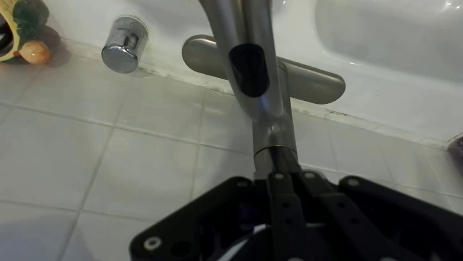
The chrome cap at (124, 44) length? around 7.5 cm
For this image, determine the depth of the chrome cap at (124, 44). around 30.4 cm
